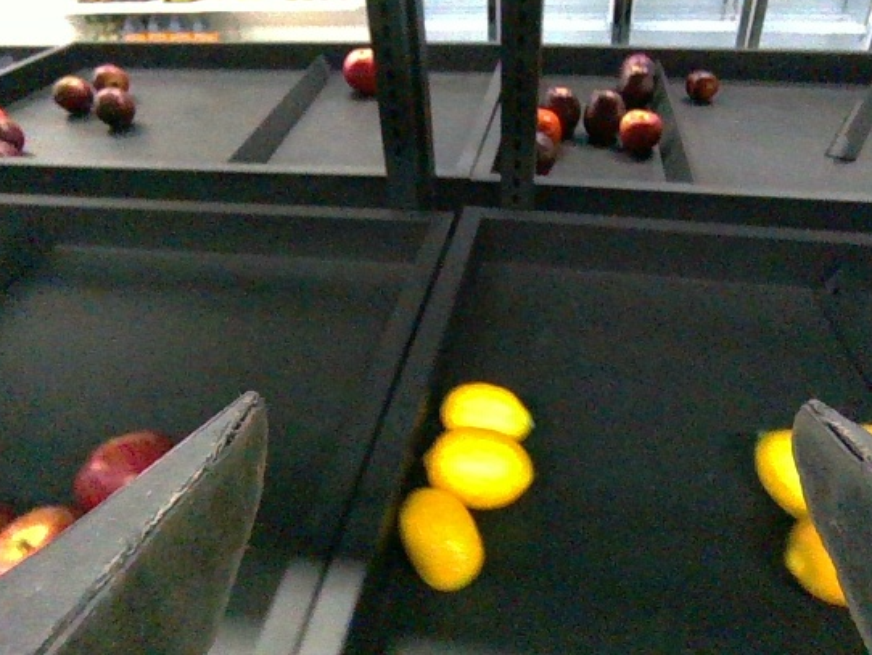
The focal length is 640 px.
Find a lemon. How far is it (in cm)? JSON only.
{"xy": [481, 465], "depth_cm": 54.4}
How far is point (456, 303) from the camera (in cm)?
71.7
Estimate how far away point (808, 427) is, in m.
0.10
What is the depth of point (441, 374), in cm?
67.8
